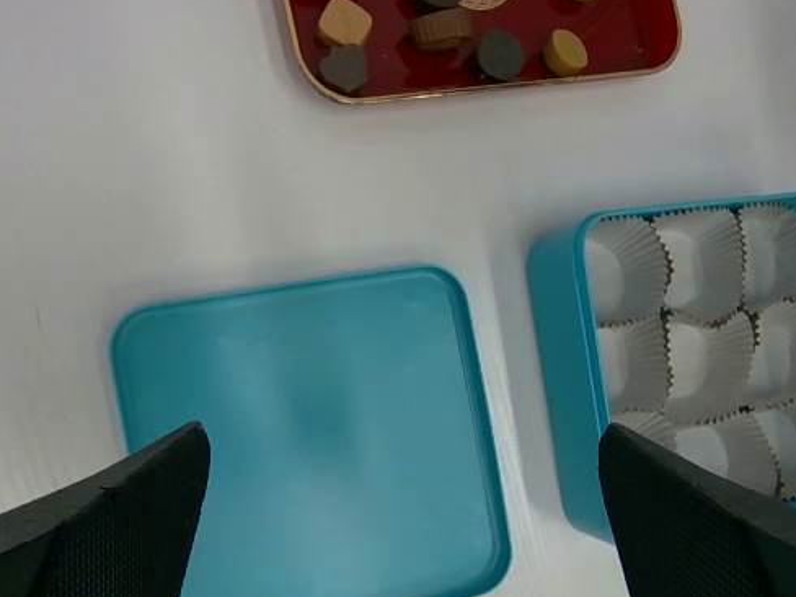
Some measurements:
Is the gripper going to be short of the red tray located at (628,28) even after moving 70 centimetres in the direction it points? No.
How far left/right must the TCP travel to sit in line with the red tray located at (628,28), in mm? Roughly 139 millimetres right for the red tray located at (628,28).
